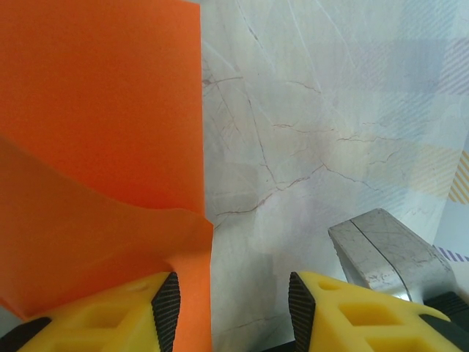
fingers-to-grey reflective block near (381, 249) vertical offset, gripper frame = Up 1.1 centimetres.
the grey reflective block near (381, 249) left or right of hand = Right.
